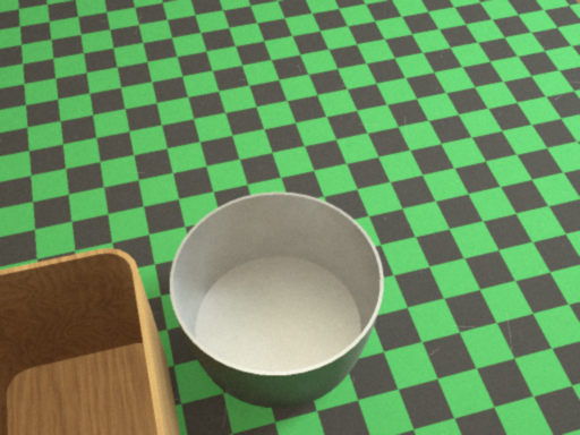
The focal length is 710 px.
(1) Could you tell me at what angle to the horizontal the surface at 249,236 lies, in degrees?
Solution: 83
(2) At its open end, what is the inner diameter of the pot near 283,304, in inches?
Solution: 5
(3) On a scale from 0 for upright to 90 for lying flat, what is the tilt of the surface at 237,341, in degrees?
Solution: 90
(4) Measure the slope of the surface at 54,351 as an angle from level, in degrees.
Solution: 90
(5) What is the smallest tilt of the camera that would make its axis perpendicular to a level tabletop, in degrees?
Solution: 36
